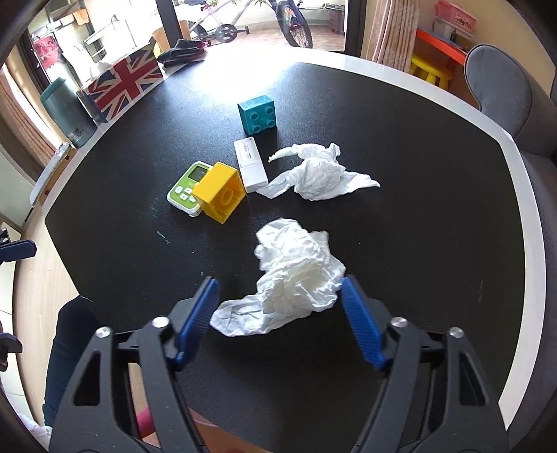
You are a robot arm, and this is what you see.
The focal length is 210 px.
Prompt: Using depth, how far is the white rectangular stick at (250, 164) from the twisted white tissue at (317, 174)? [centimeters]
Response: approx. 6 cm

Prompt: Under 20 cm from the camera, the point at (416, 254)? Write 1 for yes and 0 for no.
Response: 1

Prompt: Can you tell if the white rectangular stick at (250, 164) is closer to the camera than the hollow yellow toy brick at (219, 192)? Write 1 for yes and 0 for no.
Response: 0

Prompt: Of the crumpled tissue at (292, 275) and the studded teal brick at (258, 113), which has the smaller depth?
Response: the crumpled tissue

